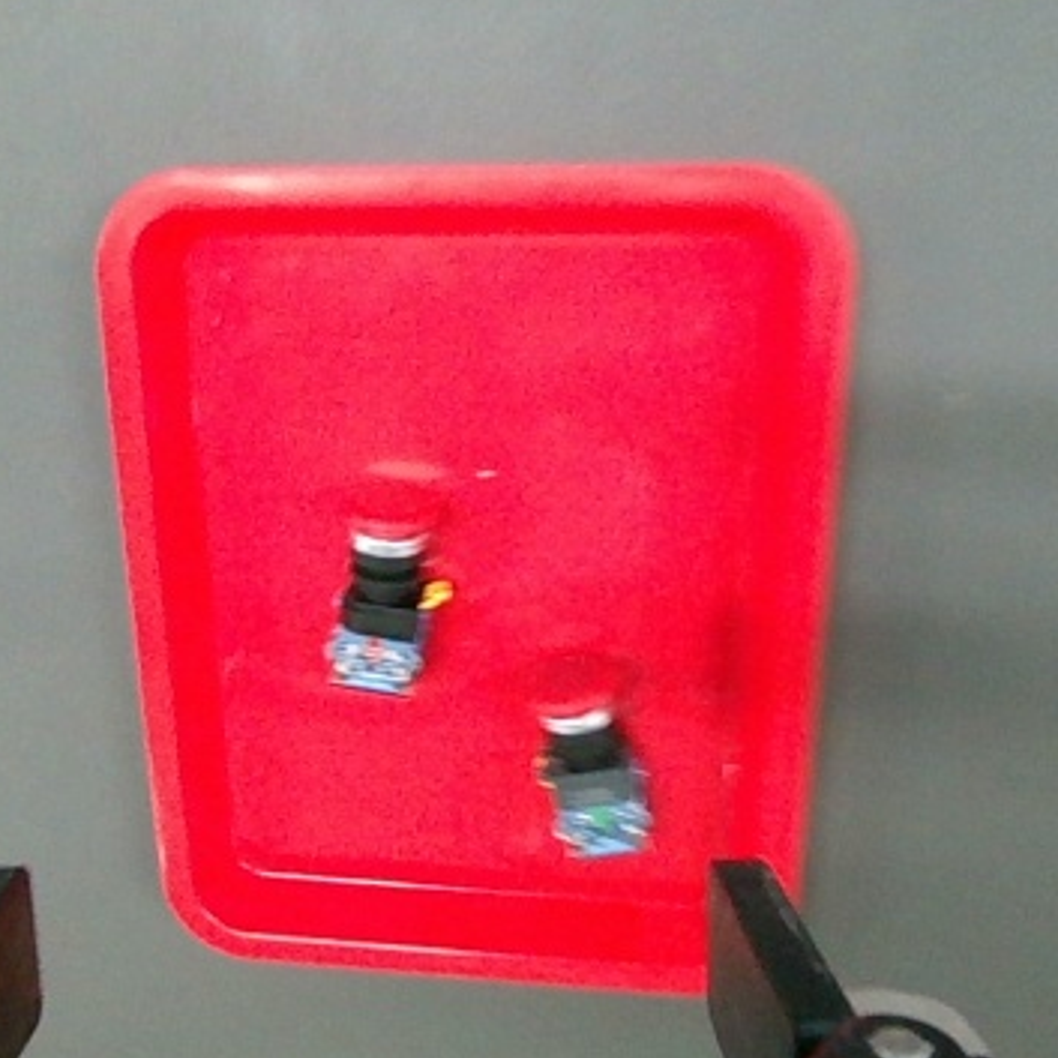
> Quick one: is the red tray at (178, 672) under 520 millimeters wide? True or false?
true
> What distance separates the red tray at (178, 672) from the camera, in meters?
That's 0.481 meters.
